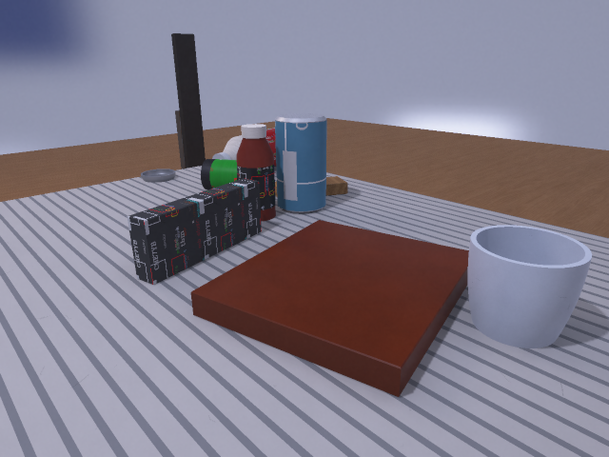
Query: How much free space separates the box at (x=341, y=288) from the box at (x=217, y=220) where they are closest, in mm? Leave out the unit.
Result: 66
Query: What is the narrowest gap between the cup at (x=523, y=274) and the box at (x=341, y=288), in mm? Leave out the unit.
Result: 10
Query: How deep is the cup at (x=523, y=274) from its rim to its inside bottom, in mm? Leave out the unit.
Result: 60
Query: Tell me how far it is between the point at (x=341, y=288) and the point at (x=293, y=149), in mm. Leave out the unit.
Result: 250
